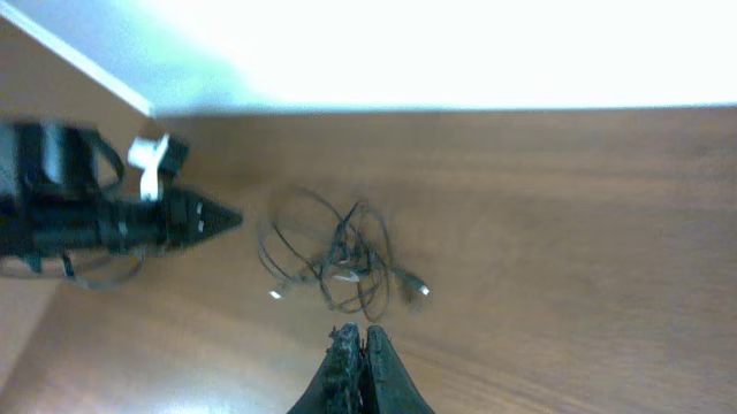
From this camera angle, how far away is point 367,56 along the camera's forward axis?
1.931 feet

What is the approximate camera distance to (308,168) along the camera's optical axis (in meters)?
0.702

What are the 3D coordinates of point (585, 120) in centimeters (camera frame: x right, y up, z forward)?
(31.8, 12.4, 53.5)

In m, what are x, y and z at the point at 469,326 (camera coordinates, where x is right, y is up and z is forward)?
(0.134, -0.155, 0.482)

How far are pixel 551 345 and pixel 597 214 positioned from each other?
7.00 inches

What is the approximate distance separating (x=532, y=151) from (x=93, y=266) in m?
0.922

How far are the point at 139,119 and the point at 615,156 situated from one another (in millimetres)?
1073

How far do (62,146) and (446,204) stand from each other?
1.507ft

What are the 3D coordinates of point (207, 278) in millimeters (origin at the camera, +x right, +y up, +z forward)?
(-289, -134, 685)

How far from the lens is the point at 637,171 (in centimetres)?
48.0

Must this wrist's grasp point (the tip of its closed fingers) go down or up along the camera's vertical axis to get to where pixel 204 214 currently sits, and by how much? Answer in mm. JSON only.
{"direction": "up", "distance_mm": 25}

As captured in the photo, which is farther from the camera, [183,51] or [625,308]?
[183,51]

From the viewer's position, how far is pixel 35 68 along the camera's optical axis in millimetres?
783

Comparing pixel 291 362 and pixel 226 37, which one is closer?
pixel 291 362

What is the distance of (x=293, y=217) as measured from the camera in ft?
2.187

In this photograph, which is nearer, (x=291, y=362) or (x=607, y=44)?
(x=607, y=44)

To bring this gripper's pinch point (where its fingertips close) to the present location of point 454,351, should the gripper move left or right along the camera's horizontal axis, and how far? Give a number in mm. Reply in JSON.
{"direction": "right", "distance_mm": 114}

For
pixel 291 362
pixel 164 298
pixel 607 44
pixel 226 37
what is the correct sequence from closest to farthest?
pixel 607 44
pixel 291 362
pixel 226 37
pixel 164 298

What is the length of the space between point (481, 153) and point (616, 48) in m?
0.210

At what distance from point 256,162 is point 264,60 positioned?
0.659 ft

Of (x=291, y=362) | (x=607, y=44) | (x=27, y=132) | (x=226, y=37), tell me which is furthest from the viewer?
(x=226, y=37)

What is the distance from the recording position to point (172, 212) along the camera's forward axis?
38.9cm

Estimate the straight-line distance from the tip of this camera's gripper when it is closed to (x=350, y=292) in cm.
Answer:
48.0

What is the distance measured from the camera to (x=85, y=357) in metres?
0.722

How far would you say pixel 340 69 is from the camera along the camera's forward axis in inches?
25.00

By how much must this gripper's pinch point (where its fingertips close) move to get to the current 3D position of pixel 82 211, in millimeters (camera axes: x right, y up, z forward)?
(-263, 30, 250)

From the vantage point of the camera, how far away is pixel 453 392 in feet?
1.501
